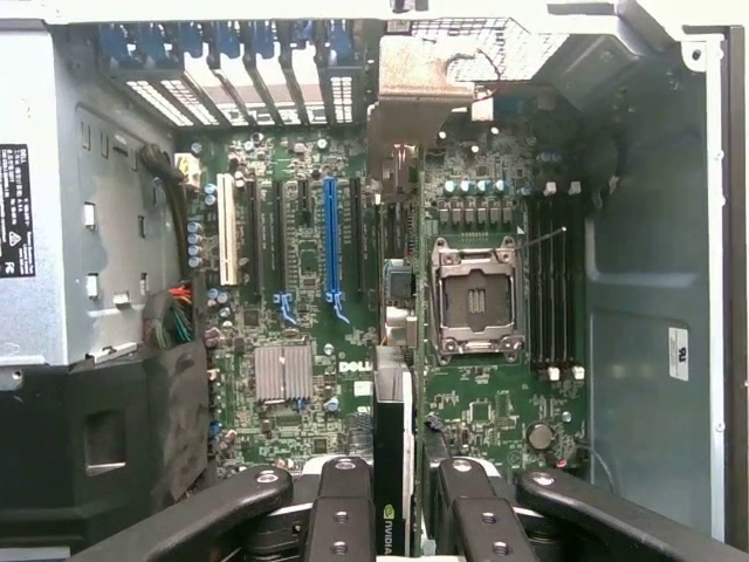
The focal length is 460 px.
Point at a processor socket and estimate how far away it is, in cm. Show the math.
Pixel: (476, 313)
Endpoints: (476, 249), (478, 353)
Apparent span = √((478 - 476)² + (353 - 249)²) = 104 px
Physical span ≈ 8.4 cm
Depth = focal length · physical span / apparent span = 460 · 8.4 / 104 = 37.2 cm
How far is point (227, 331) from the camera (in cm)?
37.1
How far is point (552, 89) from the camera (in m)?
0.347
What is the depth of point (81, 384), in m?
0.226
